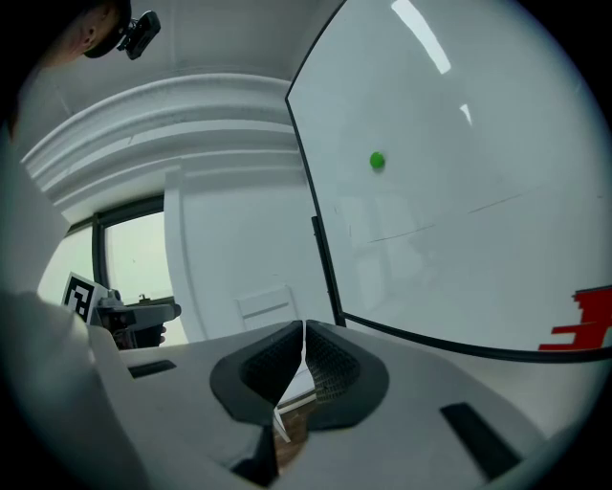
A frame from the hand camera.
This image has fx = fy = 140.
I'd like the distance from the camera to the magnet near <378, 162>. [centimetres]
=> 23.4 centimetres
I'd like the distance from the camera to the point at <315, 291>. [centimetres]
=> 106.3 centimetres
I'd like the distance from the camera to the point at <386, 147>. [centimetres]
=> 21.4 centimetres
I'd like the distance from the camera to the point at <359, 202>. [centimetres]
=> 30.6 centimetres
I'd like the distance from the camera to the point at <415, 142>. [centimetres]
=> 16.8 centimetres
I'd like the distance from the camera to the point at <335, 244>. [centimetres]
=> 41.1 centimetres
